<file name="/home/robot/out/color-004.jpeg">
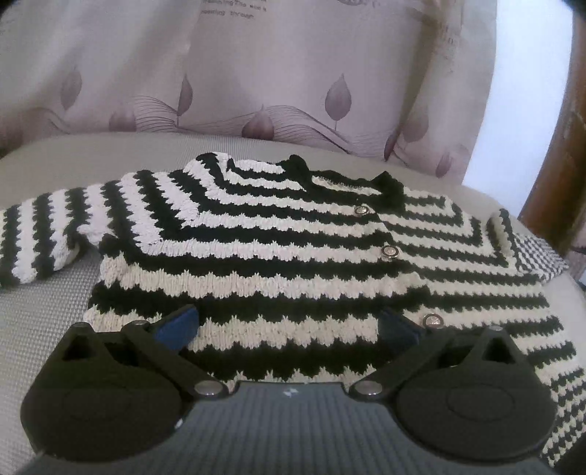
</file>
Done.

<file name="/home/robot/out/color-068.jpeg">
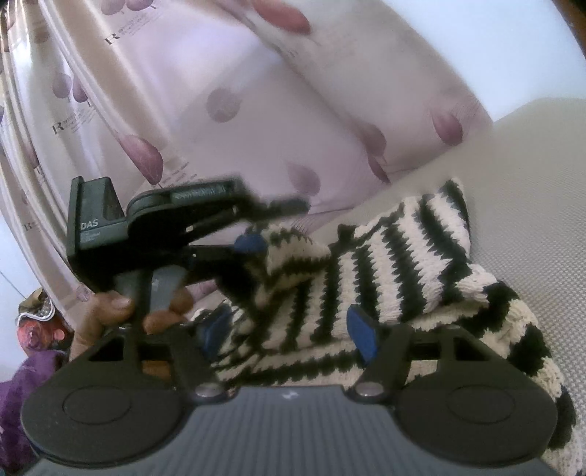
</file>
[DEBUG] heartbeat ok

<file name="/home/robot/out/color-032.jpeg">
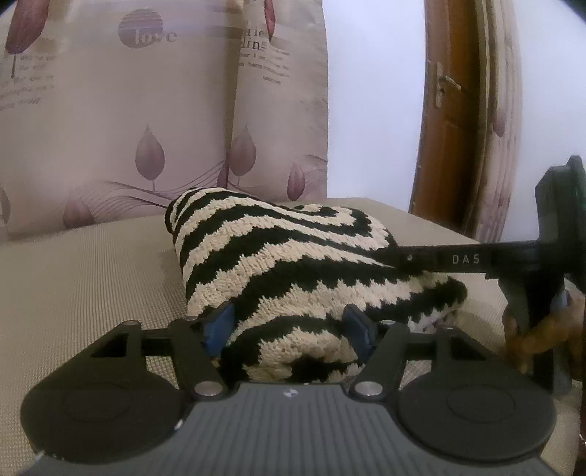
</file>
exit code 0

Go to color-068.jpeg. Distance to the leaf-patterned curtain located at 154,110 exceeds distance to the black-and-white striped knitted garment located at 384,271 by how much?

approximately 252mm

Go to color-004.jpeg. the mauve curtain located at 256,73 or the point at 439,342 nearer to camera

the point at 439,342

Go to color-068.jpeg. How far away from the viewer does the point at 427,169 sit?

approximately 417mm

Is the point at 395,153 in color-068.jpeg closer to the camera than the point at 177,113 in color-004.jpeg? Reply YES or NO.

NO

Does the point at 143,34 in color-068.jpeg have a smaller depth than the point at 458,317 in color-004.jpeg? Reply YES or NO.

NO

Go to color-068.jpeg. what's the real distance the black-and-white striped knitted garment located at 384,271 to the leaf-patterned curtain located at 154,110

approximately 555mm

